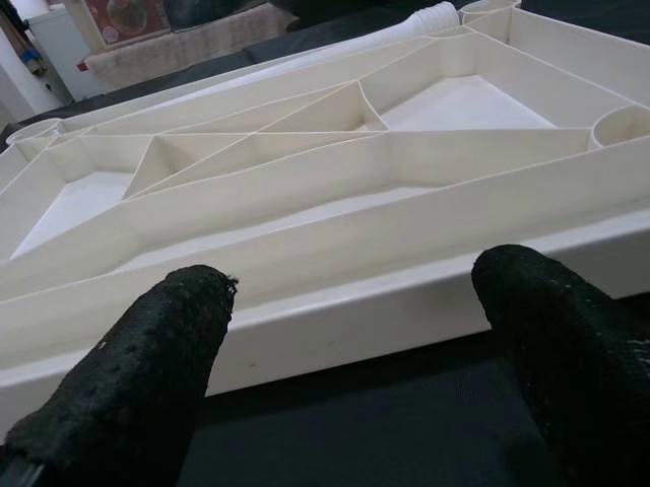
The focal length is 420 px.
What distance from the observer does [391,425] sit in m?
0.137

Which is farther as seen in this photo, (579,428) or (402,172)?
(402,172)

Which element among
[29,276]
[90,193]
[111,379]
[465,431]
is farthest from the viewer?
[90,193]

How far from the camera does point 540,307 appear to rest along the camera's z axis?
7.6 centimetres

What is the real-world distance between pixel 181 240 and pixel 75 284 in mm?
78

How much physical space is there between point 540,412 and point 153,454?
2.58 inches

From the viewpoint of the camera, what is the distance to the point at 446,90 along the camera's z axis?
0.293 m

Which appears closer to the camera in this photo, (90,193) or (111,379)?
(111,379)

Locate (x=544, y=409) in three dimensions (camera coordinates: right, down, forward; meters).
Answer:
(0.038, 0.029, 0.073)

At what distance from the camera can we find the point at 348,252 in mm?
139

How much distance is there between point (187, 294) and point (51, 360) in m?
0.093

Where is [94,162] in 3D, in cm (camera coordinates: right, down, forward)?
(-18.7, -6.6, 32.5)

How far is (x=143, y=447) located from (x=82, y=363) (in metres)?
0.016

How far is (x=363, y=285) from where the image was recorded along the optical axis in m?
0.131

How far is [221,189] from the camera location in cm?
20.8

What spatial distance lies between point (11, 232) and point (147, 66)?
865 mm

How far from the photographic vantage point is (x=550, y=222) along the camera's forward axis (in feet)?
0.434

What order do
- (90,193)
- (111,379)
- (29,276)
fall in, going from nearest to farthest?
(111,379), (29,276), (90,193)

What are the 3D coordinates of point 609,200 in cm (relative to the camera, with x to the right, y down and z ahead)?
(8.8, -1.5, 13.0)

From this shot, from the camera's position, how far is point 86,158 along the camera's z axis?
32.4cm

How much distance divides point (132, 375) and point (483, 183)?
114 mm

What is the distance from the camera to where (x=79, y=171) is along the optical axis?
0.327 m
